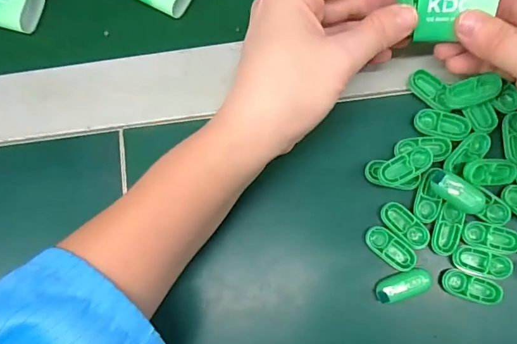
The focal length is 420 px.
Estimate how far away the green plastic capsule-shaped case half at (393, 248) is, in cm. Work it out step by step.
Edge pixels: (367, 229), (414, 267)
True span ≈ 3.6 cm
Span in the image = √((414 - 367)² + (267 - 229)²) = 60 px
Depth = focal length · true span / span in the image = 420 · 3.6 / 60 = 25.2 cm
